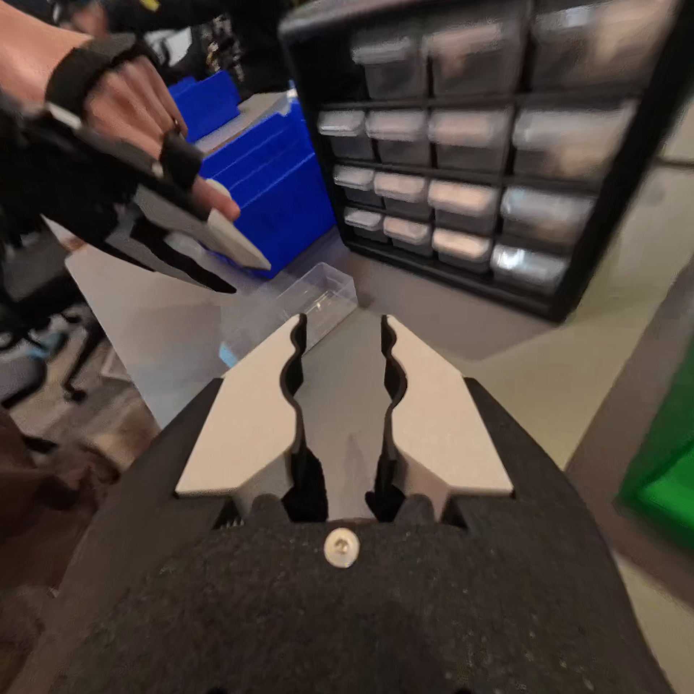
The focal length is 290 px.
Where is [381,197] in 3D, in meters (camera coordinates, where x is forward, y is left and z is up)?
(0.302, -0.035, 0.155)

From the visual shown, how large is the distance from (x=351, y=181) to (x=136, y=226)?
197 millimetres

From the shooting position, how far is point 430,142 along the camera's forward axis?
226 mm

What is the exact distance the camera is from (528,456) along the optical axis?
0.226 ft

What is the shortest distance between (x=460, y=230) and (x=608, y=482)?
218mm

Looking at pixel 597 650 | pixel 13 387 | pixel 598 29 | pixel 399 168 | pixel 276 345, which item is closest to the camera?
pixel 597 650

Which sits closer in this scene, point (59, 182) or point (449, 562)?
point (449, 562)

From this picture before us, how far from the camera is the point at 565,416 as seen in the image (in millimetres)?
216

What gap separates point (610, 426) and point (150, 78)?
401 mm

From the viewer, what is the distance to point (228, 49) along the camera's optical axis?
106.6 centimetres

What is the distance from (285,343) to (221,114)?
3.491 feet

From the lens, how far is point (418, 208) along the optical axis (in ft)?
0.917

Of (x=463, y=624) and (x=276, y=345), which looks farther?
(x=276, y=345)

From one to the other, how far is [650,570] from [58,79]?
0.430 m

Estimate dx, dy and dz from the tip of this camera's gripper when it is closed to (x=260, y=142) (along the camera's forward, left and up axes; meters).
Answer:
(0.344, 0.147, 0.334)

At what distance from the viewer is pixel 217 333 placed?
1.200 ft

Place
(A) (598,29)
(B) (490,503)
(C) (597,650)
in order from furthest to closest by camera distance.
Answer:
(A) (598,29), (B) (490,503), (C) (597,650)

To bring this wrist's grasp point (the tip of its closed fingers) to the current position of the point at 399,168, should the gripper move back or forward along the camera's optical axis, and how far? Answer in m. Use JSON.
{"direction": "forward", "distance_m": 0.107}

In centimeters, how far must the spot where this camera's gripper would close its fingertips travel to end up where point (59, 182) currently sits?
19.2

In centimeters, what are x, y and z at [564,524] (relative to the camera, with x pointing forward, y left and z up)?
(5.6, -4.2, -3.4)

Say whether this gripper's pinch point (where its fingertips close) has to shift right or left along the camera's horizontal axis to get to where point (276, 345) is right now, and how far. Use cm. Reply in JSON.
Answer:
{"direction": "left", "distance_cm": 2.5}

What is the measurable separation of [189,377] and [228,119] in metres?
0.917

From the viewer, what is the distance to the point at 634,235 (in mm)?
291

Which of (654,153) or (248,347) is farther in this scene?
(248,347)

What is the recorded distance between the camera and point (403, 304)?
317 millimetres

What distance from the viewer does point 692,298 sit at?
0.241 m

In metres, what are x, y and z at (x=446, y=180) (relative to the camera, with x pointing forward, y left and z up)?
(0.239, -0.082, 0.136)
